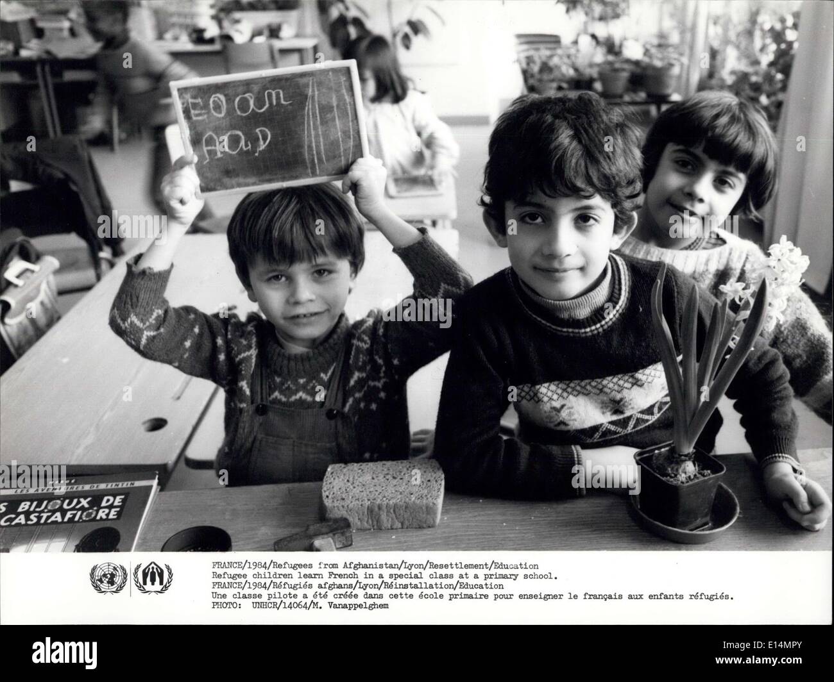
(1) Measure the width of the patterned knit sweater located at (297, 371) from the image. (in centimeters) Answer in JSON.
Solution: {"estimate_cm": 34.9}
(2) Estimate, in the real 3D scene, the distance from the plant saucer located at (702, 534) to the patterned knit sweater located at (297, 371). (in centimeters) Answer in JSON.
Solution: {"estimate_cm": 50.1}
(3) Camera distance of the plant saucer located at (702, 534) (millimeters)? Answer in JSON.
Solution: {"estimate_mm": 964}
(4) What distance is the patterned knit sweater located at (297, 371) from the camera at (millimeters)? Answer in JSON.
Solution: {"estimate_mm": 1144}
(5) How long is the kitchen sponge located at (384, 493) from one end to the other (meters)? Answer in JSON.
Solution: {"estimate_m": 0.130}
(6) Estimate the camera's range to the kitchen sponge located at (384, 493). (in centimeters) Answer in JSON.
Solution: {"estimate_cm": 100.5}
